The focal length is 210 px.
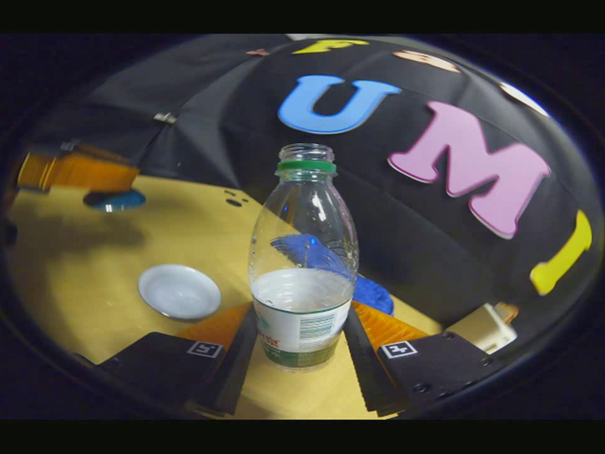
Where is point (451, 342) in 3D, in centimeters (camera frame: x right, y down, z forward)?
(7.2, 6.2, 6.0)

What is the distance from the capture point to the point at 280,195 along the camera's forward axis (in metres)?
0.107

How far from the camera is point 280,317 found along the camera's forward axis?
0.322 feet

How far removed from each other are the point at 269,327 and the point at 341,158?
0.531m

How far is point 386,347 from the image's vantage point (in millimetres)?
70

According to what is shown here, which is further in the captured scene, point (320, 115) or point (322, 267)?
point (320, 115)

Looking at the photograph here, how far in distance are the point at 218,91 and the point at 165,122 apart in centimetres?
22.7

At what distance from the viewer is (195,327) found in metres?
0.091

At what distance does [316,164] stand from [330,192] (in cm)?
1.9

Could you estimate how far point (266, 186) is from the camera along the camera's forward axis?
600 millimetres

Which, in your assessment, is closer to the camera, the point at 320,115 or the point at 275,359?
the point at 275,359

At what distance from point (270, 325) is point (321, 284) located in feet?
0.143

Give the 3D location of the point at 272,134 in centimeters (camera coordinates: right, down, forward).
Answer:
(-8.7, -30.8, 52.8)

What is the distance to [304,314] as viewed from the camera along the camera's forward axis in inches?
3.78

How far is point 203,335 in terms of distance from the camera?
3.32 inches

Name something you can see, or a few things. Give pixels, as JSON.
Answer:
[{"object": "white teacup", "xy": [179, 291]}, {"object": "lid", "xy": [115, 200]}, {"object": "clear water bottle", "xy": [302, 265]}]

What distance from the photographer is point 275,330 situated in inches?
4.05
